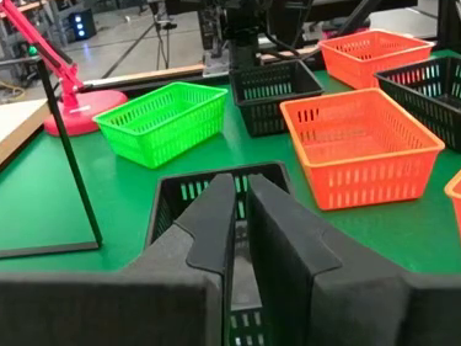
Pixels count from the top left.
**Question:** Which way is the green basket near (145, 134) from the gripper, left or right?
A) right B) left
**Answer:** B

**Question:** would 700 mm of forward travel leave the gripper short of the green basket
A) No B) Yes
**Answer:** A

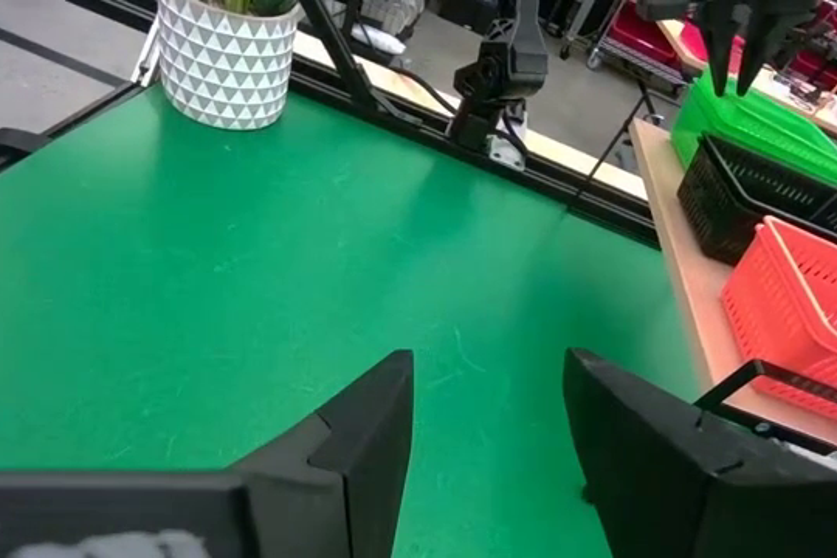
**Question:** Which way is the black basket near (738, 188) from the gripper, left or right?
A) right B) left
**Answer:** A

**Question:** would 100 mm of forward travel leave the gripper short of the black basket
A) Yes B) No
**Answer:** A

